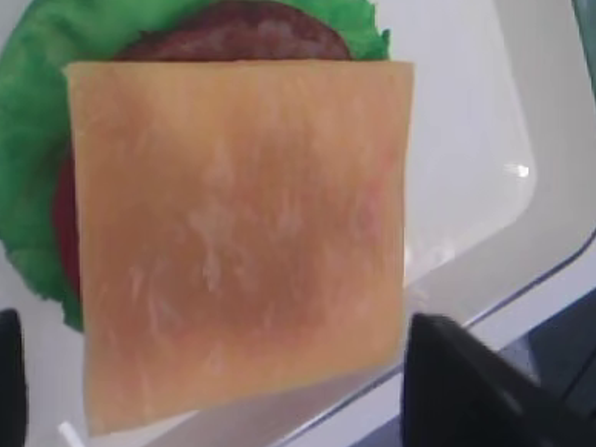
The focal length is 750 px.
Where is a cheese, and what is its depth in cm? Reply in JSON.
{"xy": [241, 183], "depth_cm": 17.7}
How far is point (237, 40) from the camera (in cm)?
17.9
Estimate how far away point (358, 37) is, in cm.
21.2
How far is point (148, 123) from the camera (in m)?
0.166
